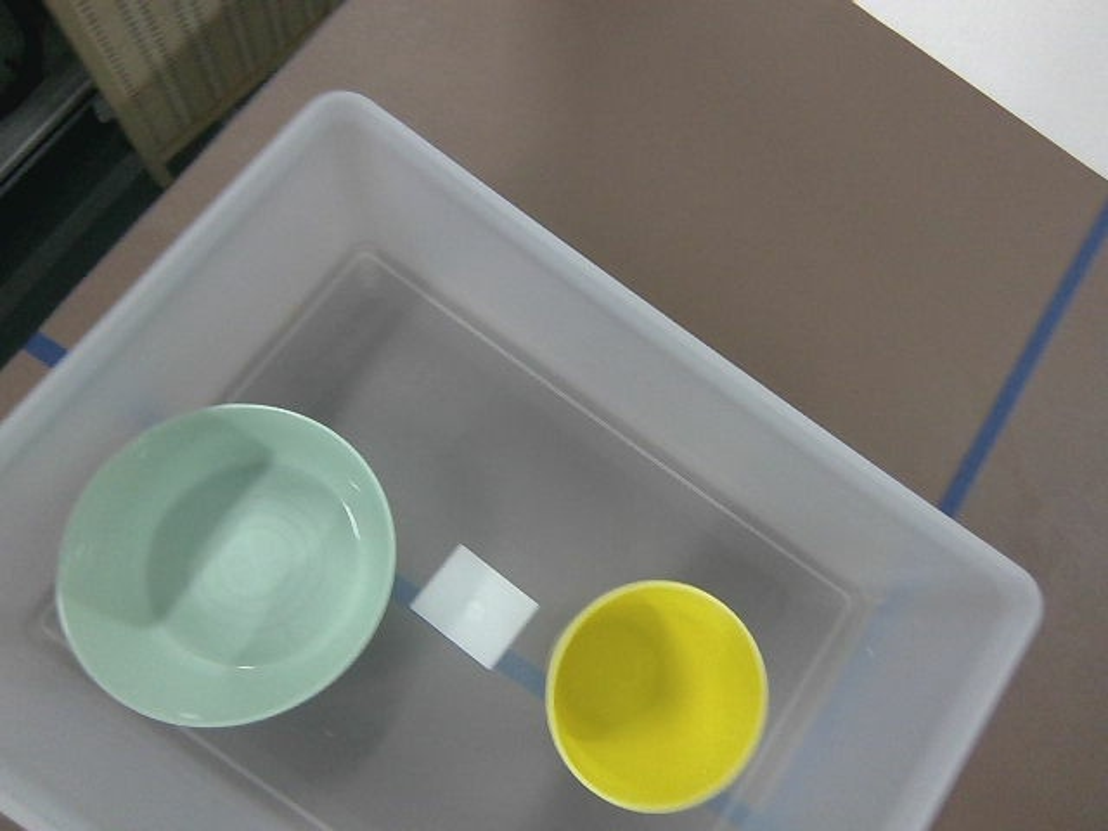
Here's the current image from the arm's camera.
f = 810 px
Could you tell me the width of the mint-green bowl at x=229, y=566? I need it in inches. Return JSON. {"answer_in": 4.9}
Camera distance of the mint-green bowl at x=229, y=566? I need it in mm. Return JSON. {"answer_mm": 342}
